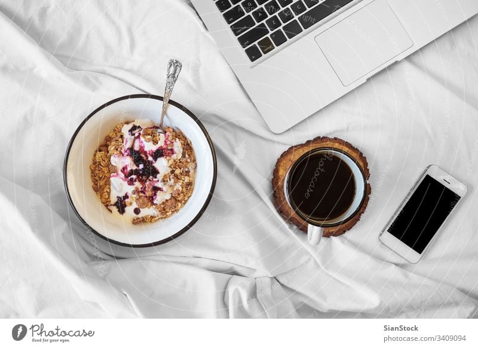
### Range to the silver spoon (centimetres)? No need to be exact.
71

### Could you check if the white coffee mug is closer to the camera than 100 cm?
Yes.

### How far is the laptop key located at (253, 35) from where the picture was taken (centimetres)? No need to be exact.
75

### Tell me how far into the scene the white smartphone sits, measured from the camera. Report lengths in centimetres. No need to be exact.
76

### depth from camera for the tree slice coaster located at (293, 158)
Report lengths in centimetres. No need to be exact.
74

